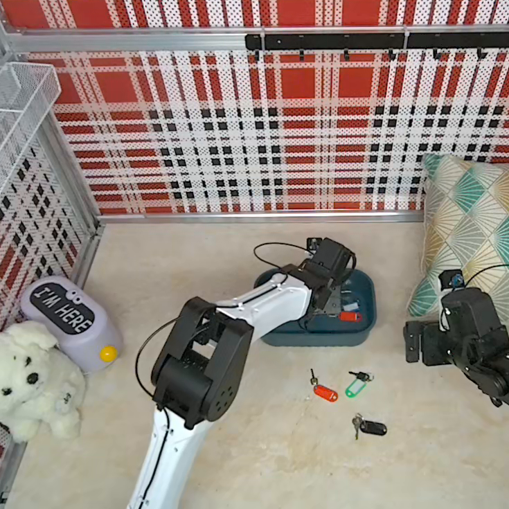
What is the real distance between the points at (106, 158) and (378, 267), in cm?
66.8
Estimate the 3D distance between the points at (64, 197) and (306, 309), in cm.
72.1
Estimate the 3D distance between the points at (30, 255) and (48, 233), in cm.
8.5
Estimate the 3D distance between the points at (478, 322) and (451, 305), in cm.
4.0
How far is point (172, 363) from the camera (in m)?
0.613
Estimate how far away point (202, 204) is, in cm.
127.7
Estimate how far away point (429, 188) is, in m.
1.135
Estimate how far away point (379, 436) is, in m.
0.900
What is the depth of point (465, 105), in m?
1.062
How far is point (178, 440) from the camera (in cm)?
61.0
